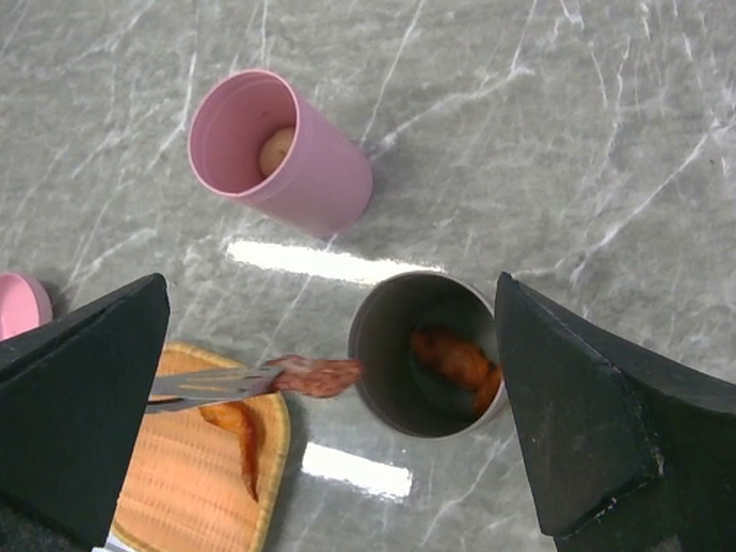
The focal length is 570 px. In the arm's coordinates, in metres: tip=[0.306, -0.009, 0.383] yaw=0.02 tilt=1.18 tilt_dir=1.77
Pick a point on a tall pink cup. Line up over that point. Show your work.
Tall pink cup: at (319, 191)
Where the gripper would land: (515, 347)
Offset right in the image ≈ -0.141 m
Offset up in the image ≈ 0.127 m
Image right, in the arm's axes = (cos(yaw), sin(yaw)) = (cos(0.02), sin(0.02)) = (1.000, 0.020)
Image up, in the arm's axes = (-sin(yaw), cos(yaw)) = (-0.020, 1.000)
Move = offset right · image right + offset up · image up = -0.141 · (1.000, 0.020) + 0.127 · (-0.020, 1.000) = (-0.144, 0.124) m
Target = tip + move = (0.306, -0.009) + (-0.144, 0.124) = (0.162, 0.115) m
Distance to move = √((-0.144)² + 0.124²) = 0.190 m
Lined up before the move (within 0.02 m)? 0.190 ≥ 0.02, so no
